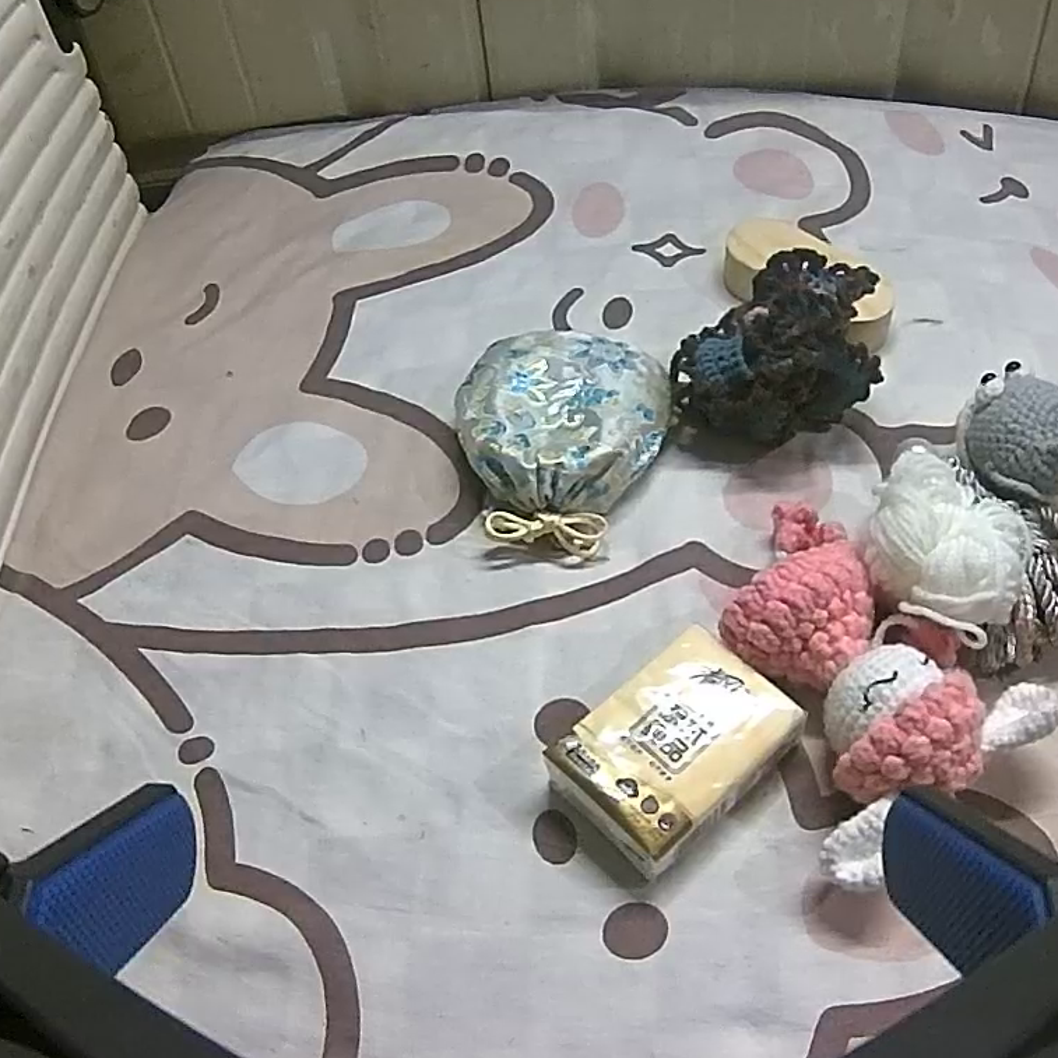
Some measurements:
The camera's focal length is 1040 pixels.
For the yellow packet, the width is 7.5 cm.
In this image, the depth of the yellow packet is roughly 33.7 cm.
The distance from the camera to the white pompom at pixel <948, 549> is 33.9 cm.
